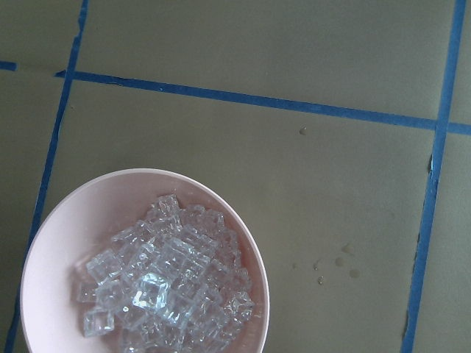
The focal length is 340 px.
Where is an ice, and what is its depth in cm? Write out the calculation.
Location: (98, 320)
Edge pixels: (84, 322), (113, 322)
Size in the image = 113 - 84 = 29 px
Actual size ~ 2.8 cm
Distance = focal length * actual size / size in the image = 340 * 2.8 / 29 = 32.8 cm
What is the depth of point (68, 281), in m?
0.318
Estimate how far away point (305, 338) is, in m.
0.333
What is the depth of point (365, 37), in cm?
34.8
